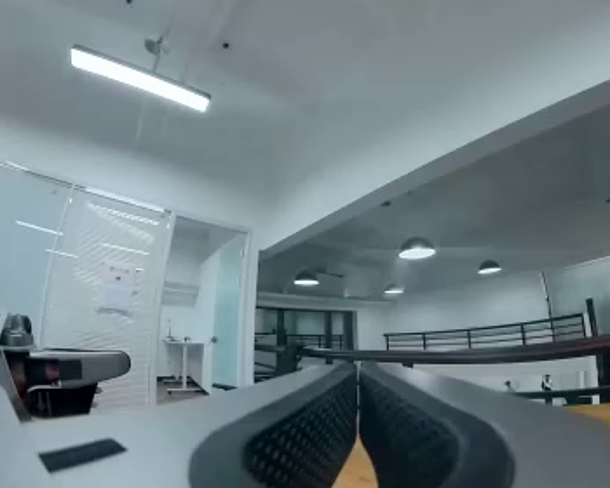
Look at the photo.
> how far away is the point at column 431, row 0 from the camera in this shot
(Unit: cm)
The camera is 159.7 cm from the point at column 431, row 0.
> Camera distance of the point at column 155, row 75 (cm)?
Around 185.8 cm.
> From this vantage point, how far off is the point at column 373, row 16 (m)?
About 1.887 m.
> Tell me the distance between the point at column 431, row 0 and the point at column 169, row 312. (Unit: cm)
approx 613.9 cm
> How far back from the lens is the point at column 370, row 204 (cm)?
Depth: 207.6 cm.
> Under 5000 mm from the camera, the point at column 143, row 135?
Yes
